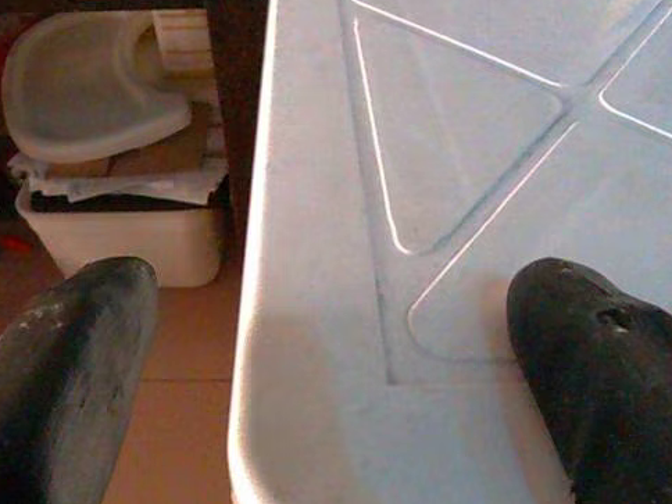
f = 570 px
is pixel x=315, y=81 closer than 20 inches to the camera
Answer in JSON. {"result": true}
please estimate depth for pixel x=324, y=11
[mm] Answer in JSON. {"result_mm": 210}
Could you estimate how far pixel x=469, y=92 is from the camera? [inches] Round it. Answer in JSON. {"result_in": 7}
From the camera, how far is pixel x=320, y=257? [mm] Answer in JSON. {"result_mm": 116}
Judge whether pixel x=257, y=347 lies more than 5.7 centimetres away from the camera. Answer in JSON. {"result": true}
